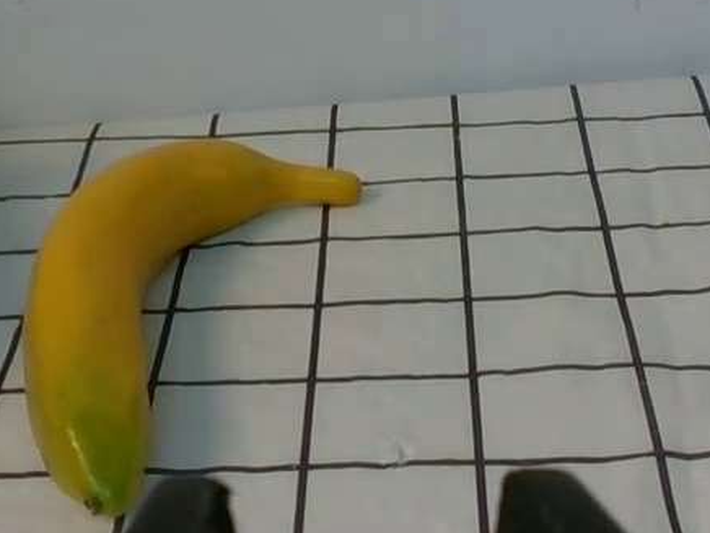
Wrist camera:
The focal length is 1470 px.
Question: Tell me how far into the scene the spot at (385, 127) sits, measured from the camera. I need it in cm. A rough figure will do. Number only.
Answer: 53

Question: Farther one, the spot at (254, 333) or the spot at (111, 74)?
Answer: spot at (111, 74)

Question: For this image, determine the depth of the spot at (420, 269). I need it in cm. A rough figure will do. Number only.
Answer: 45

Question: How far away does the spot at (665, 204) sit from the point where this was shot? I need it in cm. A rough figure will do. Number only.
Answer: 47

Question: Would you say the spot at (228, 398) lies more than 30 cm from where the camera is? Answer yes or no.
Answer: Yes.

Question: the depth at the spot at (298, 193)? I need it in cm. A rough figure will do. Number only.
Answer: 48

